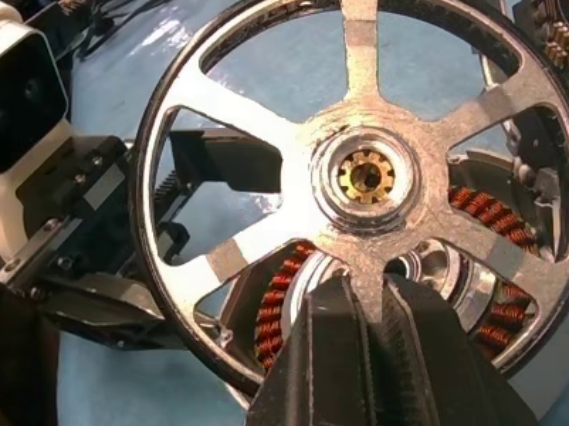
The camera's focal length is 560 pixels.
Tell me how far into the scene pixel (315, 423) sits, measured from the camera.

Maybe 61 millimetres.

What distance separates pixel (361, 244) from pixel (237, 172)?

Best guess: 138 millimetres.

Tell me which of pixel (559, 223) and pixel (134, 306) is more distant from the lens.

That's pixel (134, 306).

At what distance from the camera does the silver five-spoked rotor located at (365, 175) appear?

95 millimetres, roughly.

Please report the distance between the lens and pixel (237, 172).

Roughly 227 millimetres from the viewpoint.

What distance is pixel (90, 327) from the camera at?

Depth: 189 millimetres.

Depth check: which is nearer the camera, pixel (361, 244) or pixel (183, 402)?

That's pixel (361, 244).

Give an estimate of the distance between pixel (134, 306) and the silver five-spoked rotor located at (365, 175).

My estimate is 116 millimetres.

